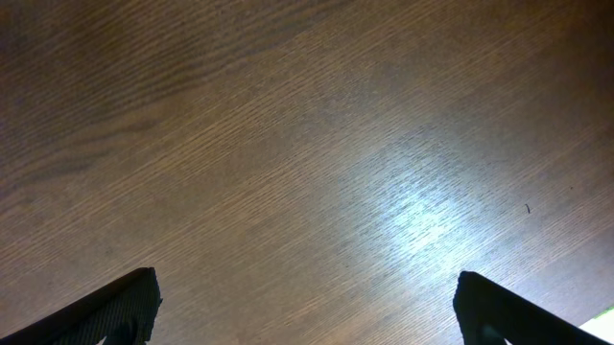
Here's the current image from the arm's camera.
### The surface at (236, 243) is how far from the surface at (436, 23)? In metres, please. Leave out the unit.
0.215

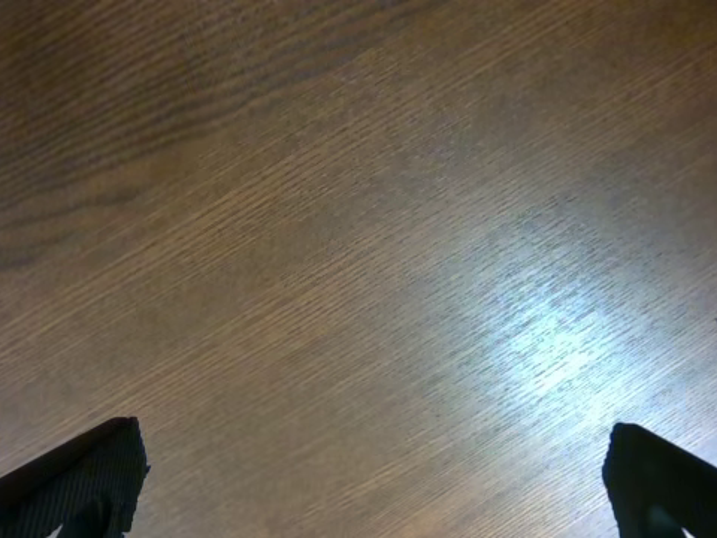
### The surface at (214, 217) is how far from the surface at (539, 130)? In metres, please. Leave out the unit.
0.153

